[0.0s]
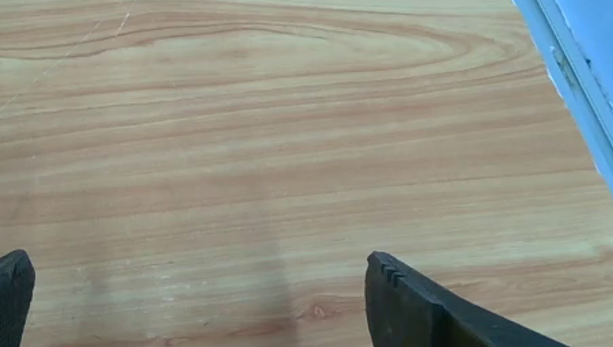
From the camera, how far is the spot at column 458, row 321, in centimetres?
Looking through the camera, the spot at column 458, row 321 is about 10.0 cm away.
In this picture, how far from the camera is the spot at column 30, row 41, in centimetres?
The picture puts the spot at column 30, row 41 at a depth of 21.8 cm.
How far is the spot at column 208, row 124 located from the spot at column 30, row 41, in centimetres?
The spot at column 208, row 124 and the spot at column 30, row 41 are 7.7 cm apart.
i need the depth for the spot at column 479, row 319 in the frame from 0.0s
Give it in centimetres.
The distance between the lens and the spot at column 479, row 319 in the frame from 0.0s is 10.4 cm.
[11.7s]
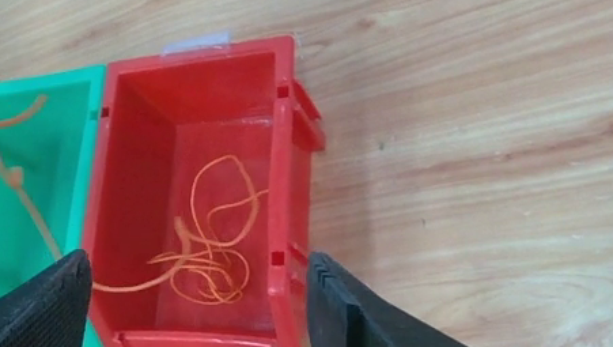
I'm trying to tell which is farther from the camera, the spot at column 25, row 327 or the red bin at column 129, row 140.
Of the spot at column 25, row 327 and the red bin at column 129, row 140, the one sitting further away is the red bin at column 129, row 140.
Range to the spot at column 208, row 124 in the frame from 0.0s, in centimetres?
The camera sees the spot at column 208, row 124 in the frame from 0.0s at a depth of 22.6 cm.
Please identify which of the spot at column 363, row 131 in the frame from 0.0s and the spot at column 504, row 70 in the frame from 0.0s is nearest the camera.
Of the two, the spot at column 363, row 131 in the frame from 0.0s and the spot at column 504, row 70 in the frame from 0.0s, the one nearest the camera is the spot at column 363, row 131 in the frame from 0.0s.
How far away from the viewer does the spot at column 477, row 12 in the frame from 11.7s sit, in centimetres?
The scene depth at the spot at column 477, row 12 in the frame from 11.7s is 38.0 cm.
